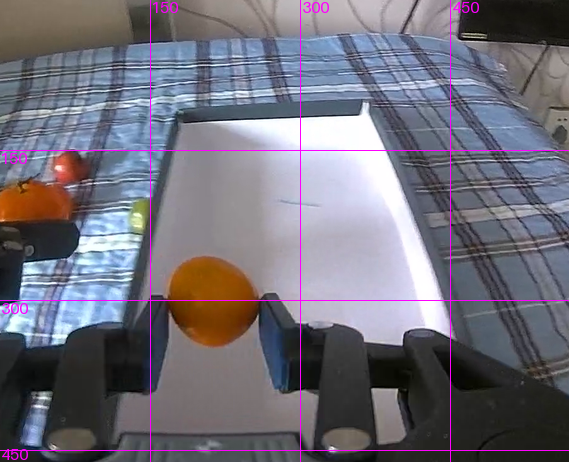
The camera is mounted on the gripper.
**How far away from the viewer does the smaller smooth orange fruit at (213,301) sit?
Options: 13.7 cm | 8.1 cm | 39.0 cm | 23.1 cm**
13.7 cm

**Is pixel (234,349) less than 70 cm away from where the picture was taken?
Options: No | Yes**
Yes

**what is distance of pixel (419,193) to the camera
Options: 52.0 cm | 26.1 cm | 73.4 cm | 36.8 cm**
36.8 cm

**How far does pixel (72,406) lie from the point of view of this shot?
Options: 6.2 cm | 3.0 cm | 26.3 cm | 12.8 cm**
6.2 cm

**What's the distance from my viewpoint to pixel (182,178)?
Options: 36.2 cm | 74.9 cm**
36.2 cm

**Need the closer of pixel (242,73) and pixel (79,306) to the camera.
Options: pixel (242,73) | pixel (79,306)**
pixel (79,306)

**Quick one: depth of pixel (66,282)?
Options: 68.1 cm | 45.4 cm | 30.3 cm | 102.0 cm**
30.3 cm

